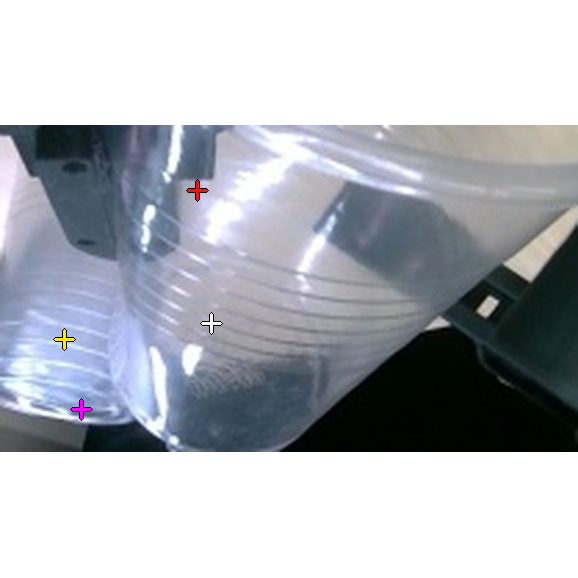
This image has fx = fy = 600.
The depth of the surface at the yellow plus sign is 156 millimetres.
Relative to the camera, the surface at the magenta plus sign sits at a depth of 173 millimetres.
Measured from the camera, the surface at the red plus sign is 76 millimetres away.
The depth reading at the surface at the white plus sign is 100 millimetres.
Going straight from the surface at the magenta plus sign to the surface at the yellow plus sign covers 28 millimetres.
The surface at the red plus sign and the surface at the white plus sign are 30 millimetres apart.
